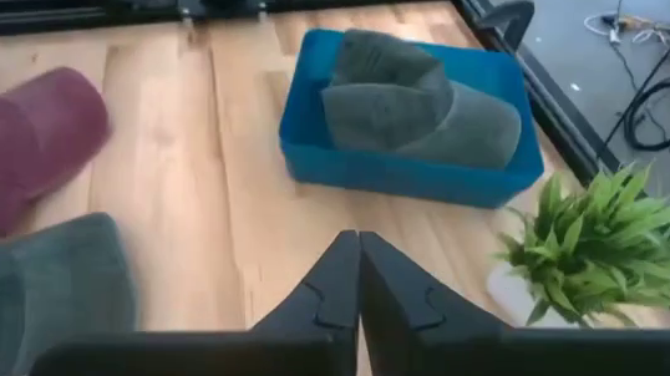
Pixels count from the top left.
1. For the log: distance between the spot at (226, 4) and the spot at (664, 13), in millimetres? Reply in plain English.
Straight-line distance, the spot at (226, 4) to the spot at (664, 13): 2772 millimetres.
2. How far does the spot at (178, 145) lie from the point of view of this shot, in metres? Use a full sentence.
The distance between the lens and the spot at (178, 145) is 0.45 metres.
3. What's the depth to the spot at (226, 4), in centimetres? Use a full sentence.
The spot at (226, 4) sits 57 centimetres from the camera.
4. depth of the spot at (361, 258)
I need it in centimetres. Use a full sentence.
In camera coordinates, the spot at (361, 258) has a depth of 9 centimetres.
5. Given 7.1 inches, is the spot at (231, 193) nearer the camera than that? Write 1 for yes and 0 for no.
0
